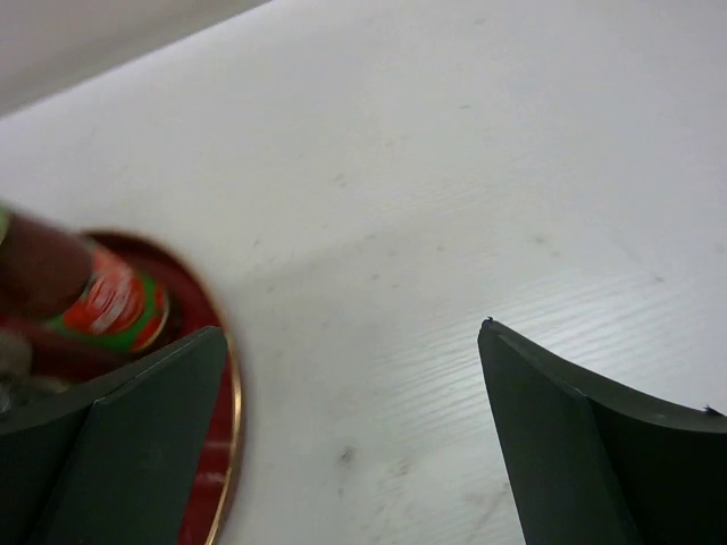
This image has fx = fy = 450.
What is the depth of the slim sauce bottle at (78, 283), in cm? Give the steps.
True size ≈ 5.1 cm
Opposite edges: (58, 332), (95, 245)
Size in the image = sqrt((95 - 58)^2 + (332 - 245)^2) = 95 px
Distance = focal length * true size / size in the image = 450 * 5.1 / 95 = 24.2 cm
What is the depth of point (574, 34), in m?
0.334
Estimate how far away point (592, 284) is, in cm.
25.6
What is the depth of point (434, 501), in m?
0.231
